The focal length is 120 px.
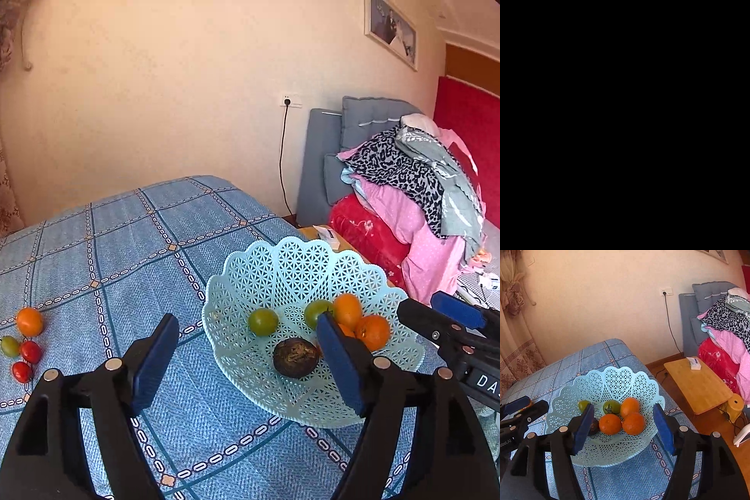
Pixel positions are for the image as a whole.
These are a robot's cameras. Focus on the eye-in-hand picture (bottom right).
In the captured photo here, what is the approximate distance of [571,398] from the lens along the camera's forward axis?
244 mm

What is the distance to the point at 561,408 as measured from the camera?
0.704 ft

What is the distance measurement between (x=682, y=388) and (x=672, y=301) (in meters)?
1.012

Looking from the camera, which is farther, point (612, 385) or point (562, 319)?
point (562, 319)

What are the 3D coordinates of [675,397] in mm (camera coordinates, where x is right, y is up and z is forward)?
(457, -200, 993)

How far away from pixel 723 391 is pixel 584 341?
4.373 feet

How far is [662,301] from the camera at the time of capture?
1085 millimetres

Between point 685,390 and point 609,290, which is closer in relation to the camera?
point 685,390

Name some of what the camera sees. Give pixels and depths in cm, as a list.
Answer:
- large orange (609, 424): 17.8 cm

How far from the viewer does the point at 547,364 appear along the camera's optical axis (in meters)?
1.163

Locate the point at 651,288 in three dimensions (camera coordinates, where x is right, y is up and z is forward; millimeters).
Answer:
(285, 910, 990)

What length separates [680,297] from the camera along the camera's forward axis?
41.68 inches

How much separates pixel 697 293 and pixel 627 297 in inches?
31.30

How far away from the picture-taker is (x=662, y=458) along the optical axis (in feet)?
0.460

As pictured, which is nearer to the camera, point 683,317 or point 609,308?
point 609,308

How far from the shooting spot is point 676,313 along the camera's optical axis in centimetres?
118.8

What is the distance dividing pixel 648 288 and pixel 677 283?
1.335 ft

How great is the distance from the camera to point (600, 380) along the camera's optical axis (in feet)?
0.915
